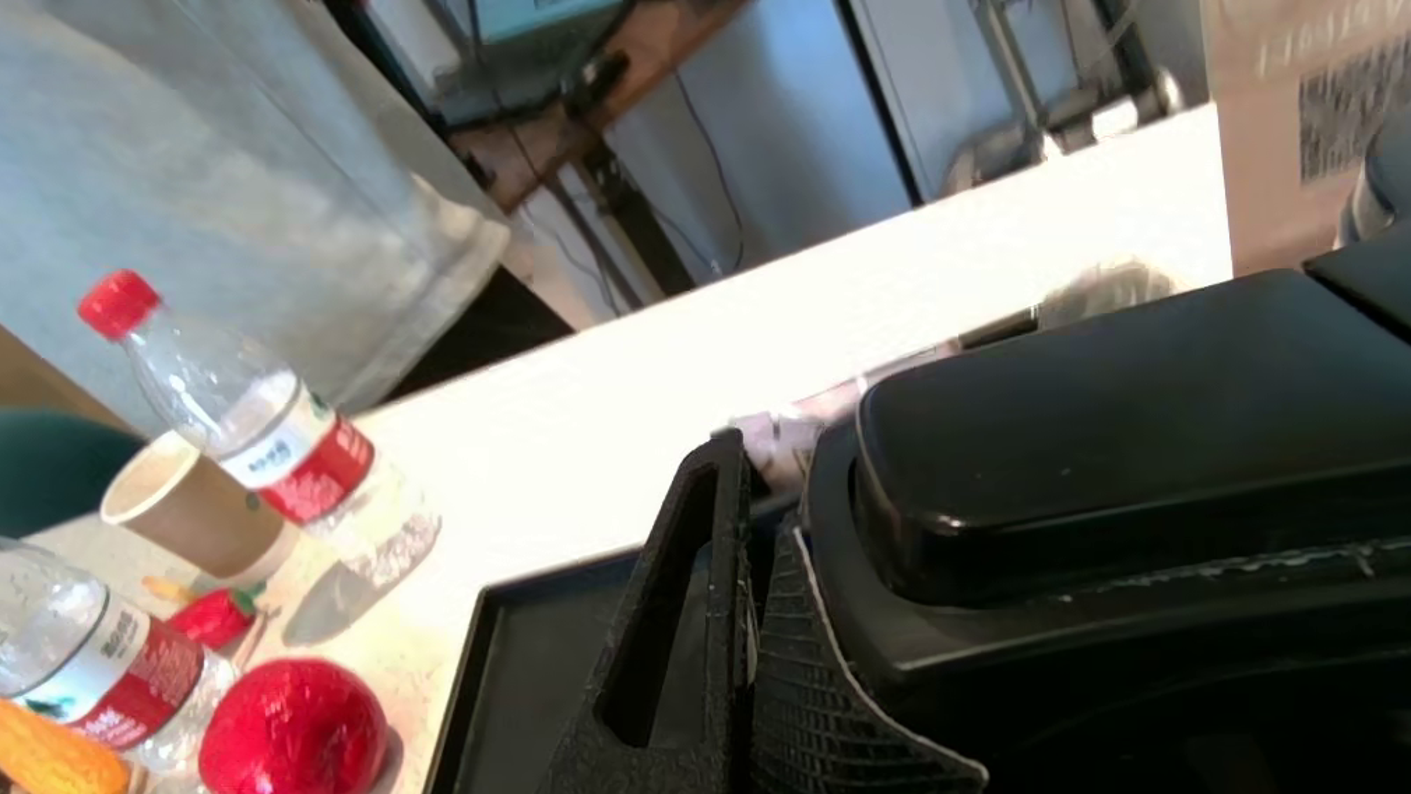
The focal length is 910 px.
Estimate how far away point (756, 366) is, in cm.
51.2
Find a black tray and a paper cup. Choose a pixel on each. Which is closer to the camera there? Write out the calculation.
Black tray: at (518, 673), depth ~ 44.2 cm
Paper cup: at (178, 505), depth ~ 55.6 cm
Compare the depths: 44.2 < 55.6
Closer: black tray
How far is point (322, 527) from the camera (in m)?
0.51
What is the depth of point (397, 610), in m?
0.53
